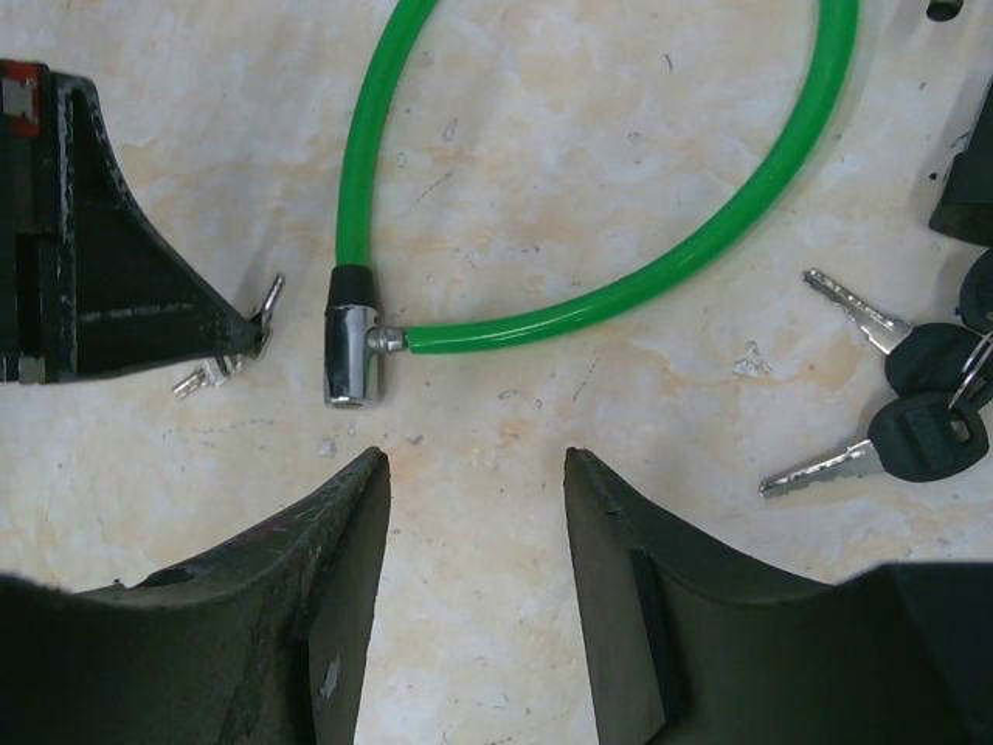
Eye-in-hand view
Q1. Along the approach direction, how far must the gripper still advance to reach the small key near (922, 441)? Round it.
A1. I'd say 2 centimeters.

Q2. Which way must you shift to be aligned with the small key near (922, 441): left or right?
A2. Pretty sure it's right.

